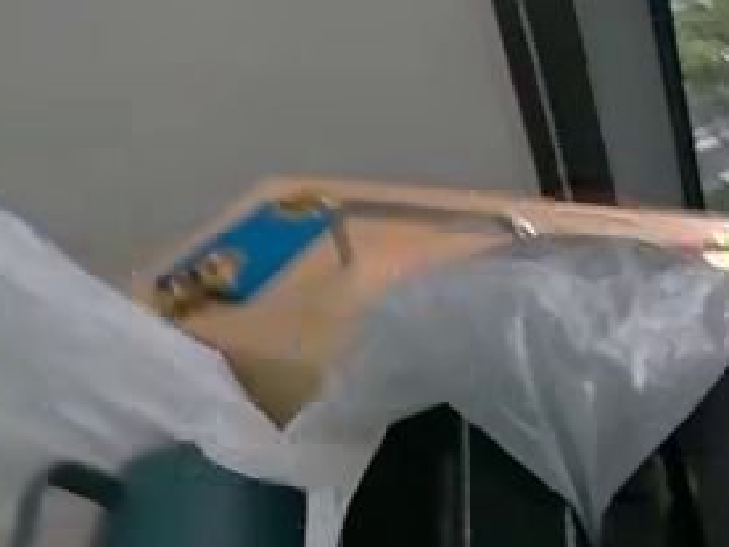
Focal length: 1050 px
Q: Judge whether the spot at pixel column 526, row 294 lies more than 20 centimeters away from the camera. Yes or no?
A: No.
